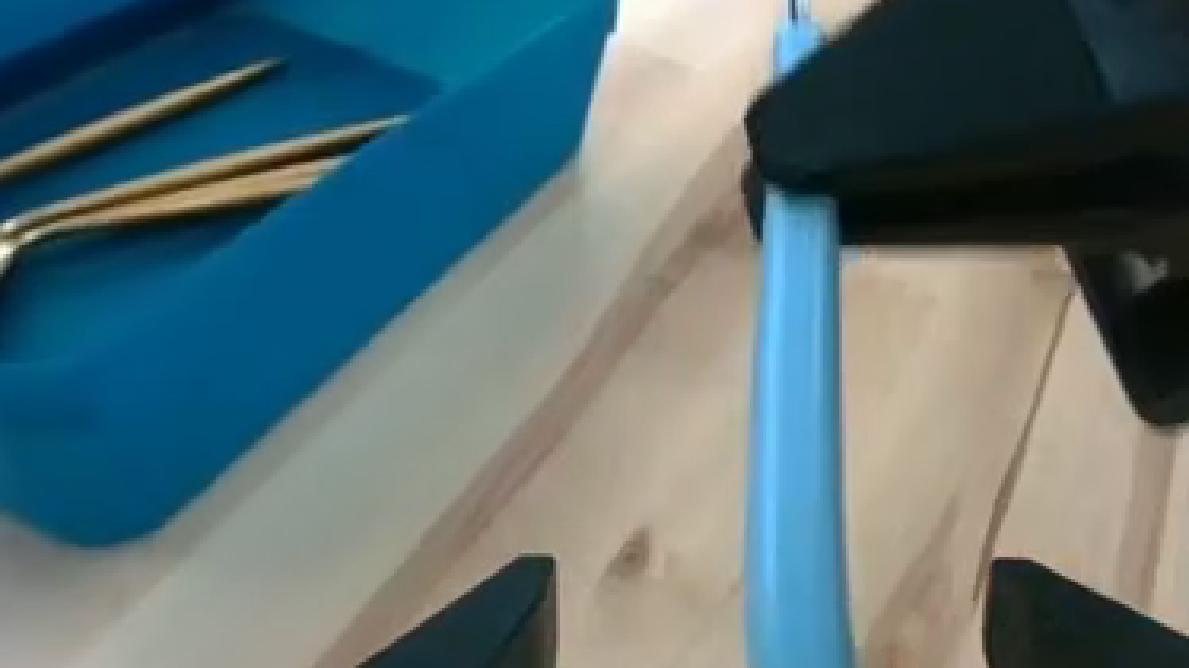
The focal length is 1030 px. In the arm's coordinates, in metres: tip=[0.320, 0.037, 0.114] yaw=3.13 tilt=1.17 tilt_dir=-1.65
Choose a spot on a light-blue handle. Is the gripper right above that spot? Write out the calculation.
Light-blue handle: at (793, 411)
Spot straight below the gripper: (778, 599)
Error right in the image ≈ -0.002 m
Error up in the image ≈ 0.008 m
Image right, in the arm's axes = (cos(yaw), sin(yaw)) = (cos(3.13), sin(3.13)) = (-1.000, 0.012)
Image up, in the arm's axes = (-sin(yaw), cos(yaw)) = (-0.012, -1.000)
Move = error right * image right + error up * image up = -0.002 * (-1.000, 0.012) + 0.008 * (-0.012, -1.000) = (0.002, -0.008) m
Target = tip + move = (0.320, 0.037) + (0.002, -0.008) = (0.322, 0.029) m
Distance to move = sqrt(0.002^2 + (-0.008)^2) = 0.008 m
Lined up (within 0.02 m)? 0.008 < 0.02, so yes
